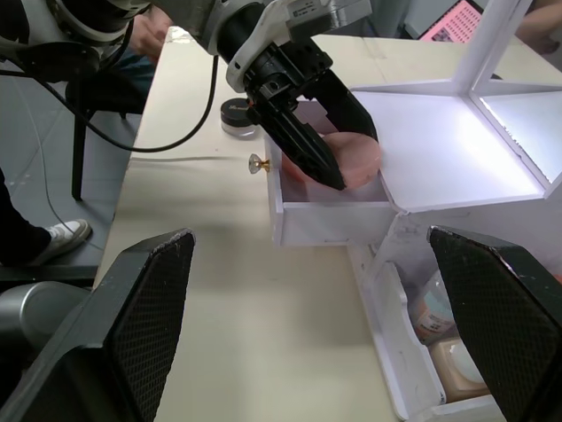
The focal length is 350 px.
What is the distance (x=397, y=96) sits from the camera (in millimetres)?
344

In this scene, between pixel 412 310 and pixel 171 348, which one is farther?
pixel 412 310

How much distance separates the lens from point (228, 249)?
0.350m

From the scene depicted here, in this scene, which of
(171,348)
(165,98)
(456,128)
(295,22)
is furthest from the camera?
(165,98)

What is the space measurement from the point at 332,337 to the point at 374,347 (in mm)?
37

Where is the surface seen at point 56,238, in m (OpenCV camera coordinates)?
(-0.726, 0.087, 1.117)

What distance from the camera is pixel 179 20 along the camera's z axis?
0.830 feet

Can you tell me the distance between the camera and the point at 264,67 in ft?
0.763

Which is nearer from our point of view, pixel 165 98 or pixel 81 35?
pixel 81 35

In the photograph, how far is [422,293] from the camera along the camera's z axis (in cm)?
25.9

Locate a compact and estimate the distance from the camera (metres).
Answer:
(236, 114), 0.459 metres

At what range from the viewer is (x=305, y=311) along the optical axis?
316mm

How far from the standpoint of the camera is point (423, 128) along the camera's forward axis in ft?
1.013

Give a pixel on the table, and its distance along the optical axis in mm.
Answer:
(300, 325), 307 mm

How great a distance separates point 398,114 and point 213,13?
0.182 meters

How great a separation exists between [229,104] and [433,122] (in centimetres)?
27.0

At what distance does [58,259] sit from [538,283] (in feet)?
4.424

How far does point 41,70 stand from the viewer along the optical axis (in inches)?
11.26

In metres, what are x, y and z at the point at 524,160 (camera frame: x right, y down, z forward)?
(0.199, -0.041, 0.281)
